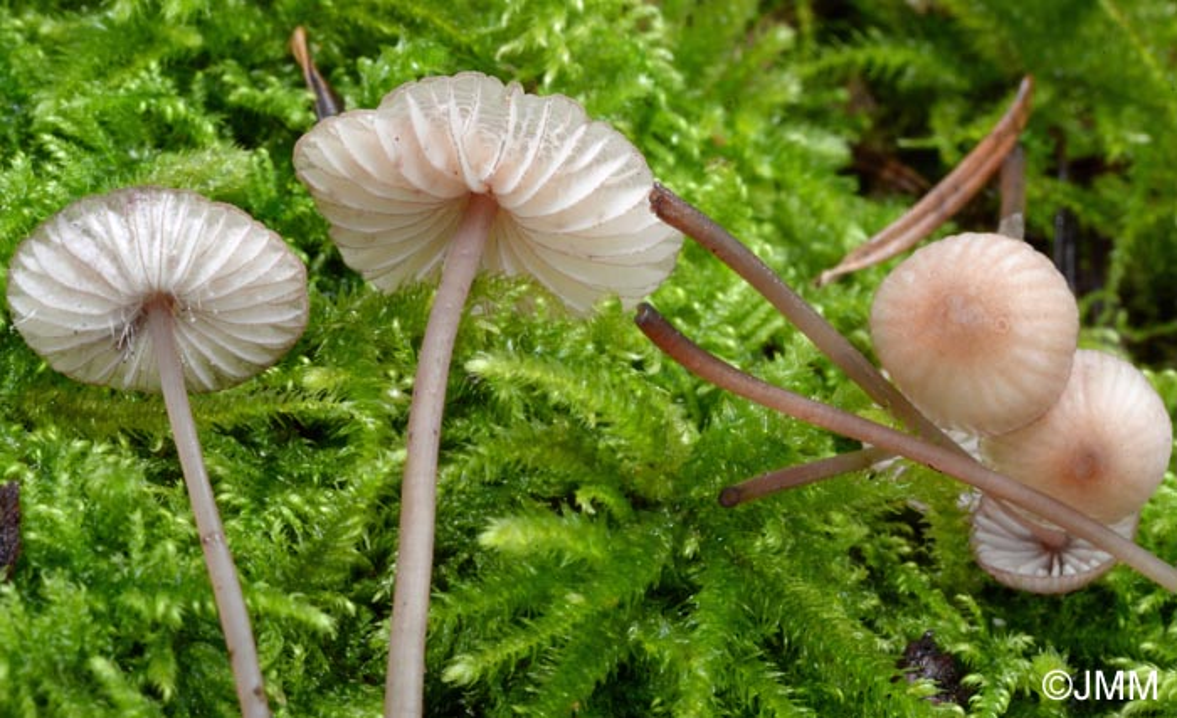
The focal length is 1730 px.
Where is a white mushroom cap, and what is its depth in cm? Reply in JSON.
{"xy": [503, 160], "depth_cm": 6.9}
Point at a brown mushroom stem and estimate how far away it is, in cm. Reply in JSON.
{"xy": [794, 310], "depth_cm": 7.3}
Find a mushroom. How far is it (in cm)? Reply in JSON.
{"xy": [977, 332], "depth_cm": 7.1}
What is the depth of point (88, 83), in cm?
8.6
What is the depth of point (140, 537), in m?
0.070
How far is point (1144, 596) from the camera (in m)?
0.081
